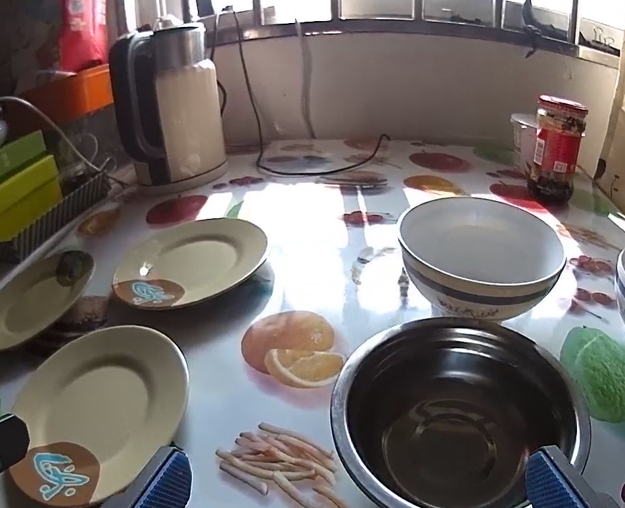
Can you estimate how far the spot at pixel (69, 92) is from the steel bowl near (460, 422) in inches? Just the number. 28.6
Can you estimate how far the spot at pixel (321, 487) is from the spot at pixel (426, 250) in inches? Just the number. 6.4
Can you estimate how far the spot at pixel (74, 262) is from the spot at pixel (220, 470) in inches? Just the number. 12.5
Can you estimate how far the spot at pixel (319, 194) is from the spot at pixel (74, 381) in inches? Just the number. 13.4
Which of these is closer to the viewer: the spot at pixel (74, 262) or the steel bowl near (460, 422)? steel bowl near (460, 422)
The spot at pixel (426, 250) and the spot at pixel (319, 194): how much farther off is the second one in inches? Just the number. 9.0
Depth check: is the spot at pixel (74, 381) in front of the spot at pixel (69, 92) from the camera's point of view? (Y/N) Y
